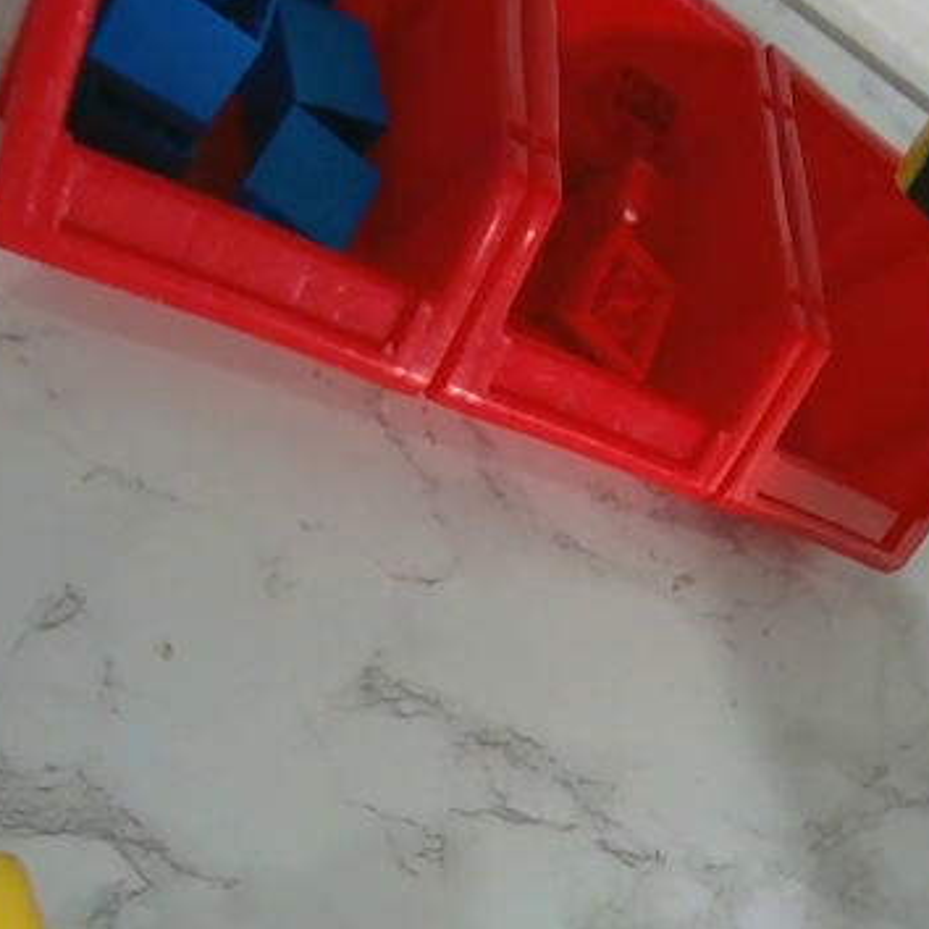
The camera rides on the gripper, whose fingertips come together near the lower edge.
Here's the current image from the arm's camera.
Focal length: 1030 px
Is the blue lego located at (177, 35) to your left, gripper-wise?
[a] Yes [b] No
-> a
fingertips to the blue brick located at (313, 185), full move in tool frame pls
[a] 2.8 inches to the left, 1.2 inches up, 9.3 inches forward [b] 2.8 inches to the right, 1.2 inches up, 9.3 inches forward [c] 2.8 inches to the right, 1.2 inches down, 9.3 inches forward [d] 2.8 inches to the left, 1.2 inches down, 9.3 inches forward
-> a
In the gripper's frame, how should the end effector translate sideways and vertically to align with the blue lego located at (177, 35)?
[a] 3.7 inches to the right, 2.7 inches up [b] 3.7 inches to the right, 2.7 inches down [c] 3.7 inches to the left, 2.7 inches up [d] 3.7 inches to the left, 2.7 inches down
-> c
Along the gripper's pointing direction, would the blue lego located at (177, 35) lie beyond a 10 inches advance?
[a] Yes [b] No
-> b
